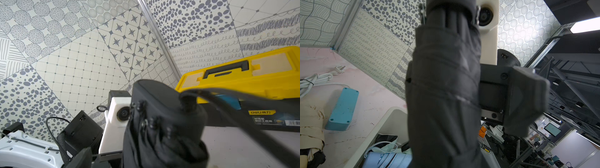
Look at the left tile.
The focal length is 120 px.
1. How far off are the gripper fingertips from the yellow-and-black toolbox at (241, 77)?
418 millimeters
